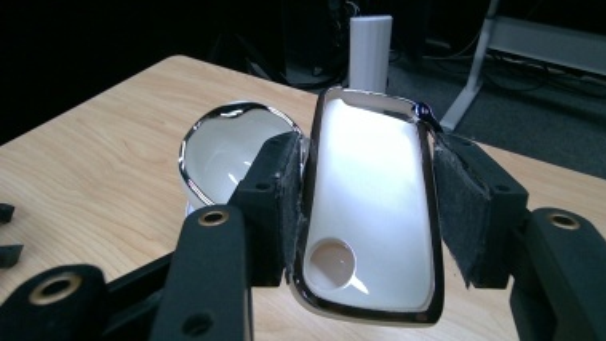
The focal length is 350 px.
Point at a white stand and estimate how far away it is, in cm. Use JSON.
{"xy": [370, 28], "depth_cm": 16.3}
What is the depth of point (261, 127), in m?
0.38
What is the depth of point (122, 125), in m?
0.54
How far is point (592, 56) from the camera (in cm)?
139.2
